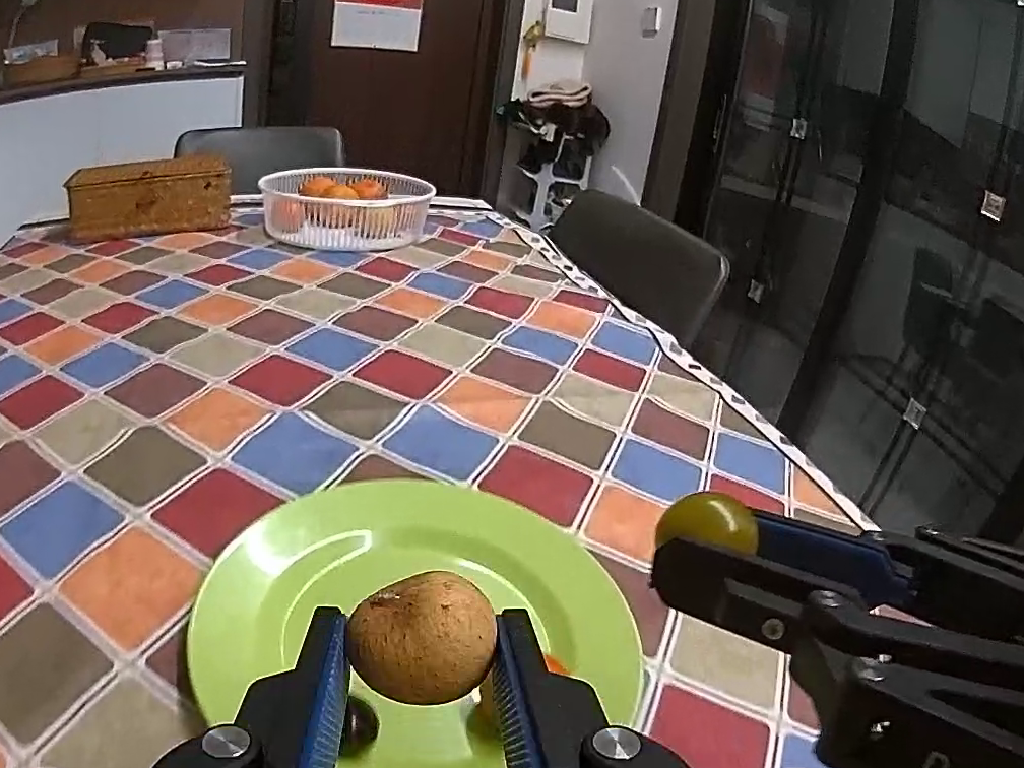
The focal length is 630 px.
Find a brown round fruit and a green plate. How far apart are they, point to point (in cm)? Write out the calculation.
Brown round fruit: at (423, 637), depth ~ 10.8 cm
Green plate: at (428, 535), depth ~ 35.8 cm
Offset across the image ~ 1.0 cm
Depth offset = 35.8 - 10.8 = 25.0 cm
Distance = sqrt(offset across the image**2 + depth offset**2) = sqrt(1.0**2 + 25.0**2) = 25.0 cm
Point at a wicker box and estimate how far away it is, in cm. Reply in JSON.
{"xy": [150, 195], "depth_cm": 79.5}
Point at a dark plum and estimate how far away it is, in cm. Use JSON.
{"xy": [362, 728], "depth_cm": 23.9}
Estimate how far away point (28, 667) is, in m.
0.258
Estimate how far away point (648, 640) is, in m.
0.321
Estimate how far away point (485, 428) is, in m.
0.479
